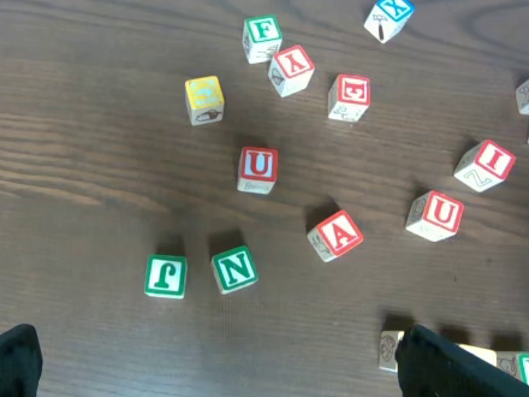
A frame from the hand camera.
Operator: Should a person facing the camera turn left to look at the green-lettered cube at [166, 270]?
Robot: No.
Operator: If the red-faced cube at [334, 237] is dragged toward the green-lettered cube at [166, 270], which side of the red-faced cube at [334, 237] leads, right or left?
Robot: Left.
